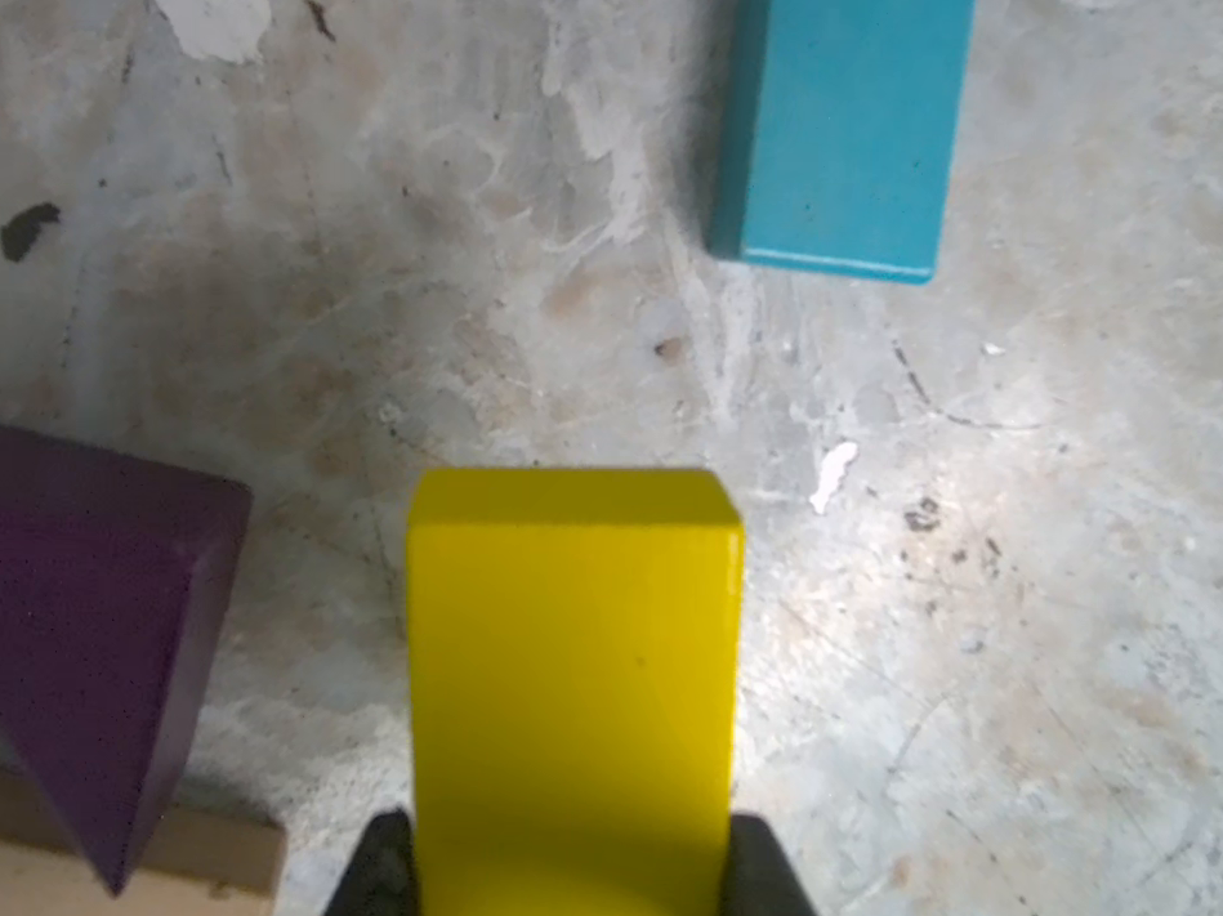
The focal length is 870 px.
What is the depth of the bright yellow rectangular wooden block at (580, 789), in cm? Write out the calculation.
Actual size ≈ 2.8 cm
Edge pixels: (413, 789), (731, 789)
Size in the image = 731 - 413 = 318 px
Distance = focal length × actual size / size in the image = 870 × 2.8 / 318 = 7.7 cm
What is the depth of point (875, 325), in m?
0.14
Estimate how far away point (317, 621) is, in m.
0.13
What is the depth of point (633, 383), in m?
0.13
